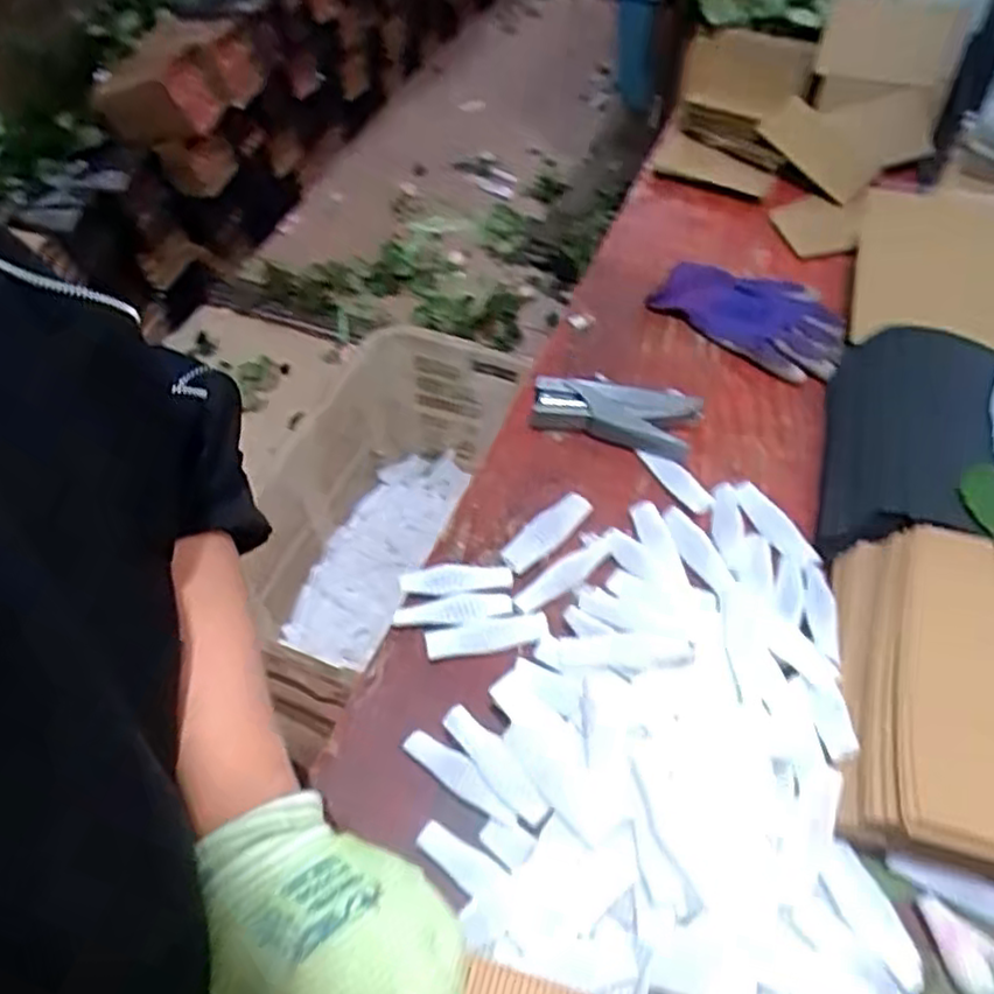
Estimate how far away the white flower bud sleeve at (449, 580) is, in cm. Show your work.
Endpoints: (399, 585), (512, 573)
Physical span ≈ 8.9 cm
Span in the image = √((512 - 399)² + (585 - 573)²) = 114 px
Focal length ≈ 790 px
Depth = focal length · physical span / span in the image = 790 · 8.9 / 114 = 61.7 cm
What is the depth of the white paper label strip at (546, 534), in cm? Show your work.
Endpoints: (506, 566), (586, 500)
Physical span ≈ 8.6 cm
Span in the image = √((586 - 506)² + (566 - 500)²) = 104 px
Depth = focal length · physical span / span in the image = 790 · 8.6 / 104 = 65.3 cm
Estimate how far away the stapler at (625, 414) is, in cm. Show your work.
Endpoints: (536, 378), (698, 417)
Physical span ≈ 14.9 cm
Span in the image = √((698 - 536)² + (417 - 378)²) = 167 px
Depth = focal length · physical span / span in the image = 790 · 14.9 / 167 = 70.5 cm
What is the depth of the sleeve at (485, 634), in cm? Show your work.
Endpoints: (425, 645), (548, 628)
Physical span ≈ 9.2 cm
Span in the image = √((548 - 425)² + (645 - 628)²) = 124 px
Depth = focal length · physical span / span in the image = 790 · 9.2 / 124 = 58.6 cm
